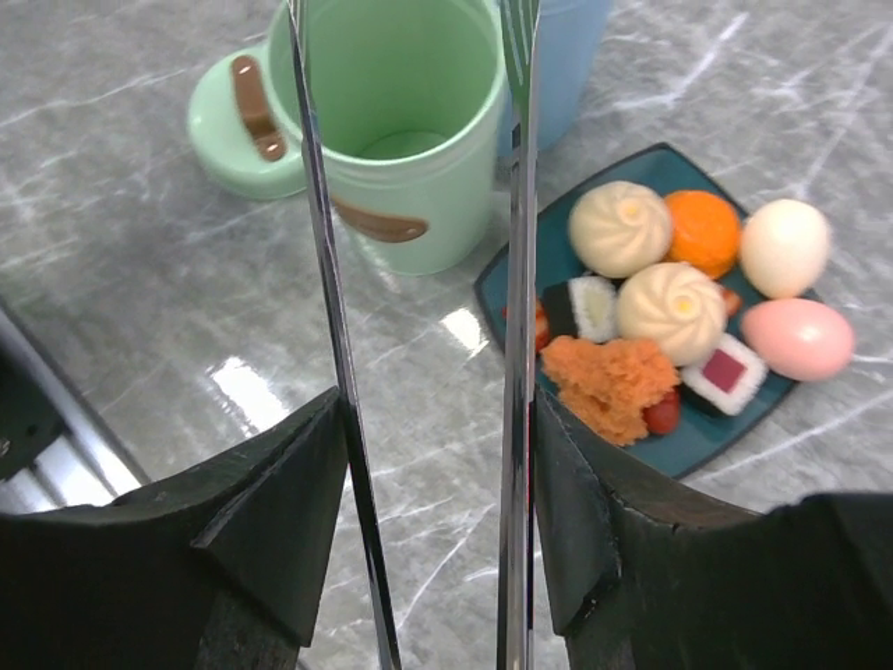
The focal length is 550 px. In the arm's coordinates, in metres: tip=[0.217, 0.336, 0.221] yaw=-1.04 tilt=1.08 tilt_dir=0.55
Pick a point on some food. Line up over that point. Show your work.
Food: at (621, 226)
Spot straight below the gripper: (460, 428)
Error right in the picture ≈ 0.092 m
Error up in the picture ≈ 0.109 m
Picture right, in the arm's axes = (cos(yaw), sin(yaw)) = (cos(-1.04), sin(-1.04)) = (0.506, -0.862)
Picture up, in the arm's axes = (-sin(yaw), cos(yaw)) = (0.862, 0.506)
Move = error right * picture right + error up * picture up = 0.092 * (0.506, -0.862) + 0.109 * (0.862, 0.506) = (0.141, -0.024) m
Target = tip + move = (0.217, 0.336) + (0.141, -0.024) = (0.358, 0.312) m
Length of the move = sqrt(0.141^2 + (-0.024)^2) = 0.143 m
Lined up before moving (within 0.02 m)? 0.143 >= 0.02, so no
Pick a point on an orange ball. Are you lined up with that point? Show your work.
Orange ball: at (705, 219)
Spot straight below the gripper: (460, 428)
Error right in the picture ≈ 0.151 m
Error up in the picture ≈ 0.126 m
Picture right, in the arm's axes = (cos(yaw), sin(yaw)) = (cos(-1.04), sin(-1.04)) = (0.506, -0.862)
Picture up, in the arm's axes = (-sin(yaw), cos(yaw)) = (0.862, 0.506)
Move = error right * picture right + error up * picture up = 0.151 * (0.506, -0.862) + 0.126 * (0.862, 0.506) = (0.185, -0.066) m
Target = tip + move = (0.217, 0.336) + (0.185, -0.066) = (0.402, 0.270) m
Length of the move = sqrt(0.185^2 + (-0.066)^2) = 0.196 m
Lined up (within 0.02 m)? 0.196 >= 0.02, so no
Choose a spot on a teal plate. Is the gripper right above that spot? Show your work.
Teal plate: at (702, 436)
Spot straight below the gripper: (460, 428)
Error right in the picture ≈ 0.149 m
Error up in the picture ≈ -0.005 m
Picture right, in the arm's axes = (cos(yaw), sin(yaw)) = (cos(-1.04), sin(-1.04)) = (0.506, -0.862)
Picture up, in the arm's axes = (-sin(yaw), cos(yaw)) = (0.862, 0.506)
Move = error right * picture right + error up * picture up = 0.149 * (0.506, -0.862) + (-0.005) * (0.862, 0.506) = (0.071, -0.131) m
Target = tip + move = (0.217, 0.336) + (0.071, -0.131) = (0.288, 0.205) m
Length of the move = sqrt(0.071^2 + (-0.131)^2) = 0.149 m
Lined up (within 0.02 m)? 0.149 >= 0.02, so no
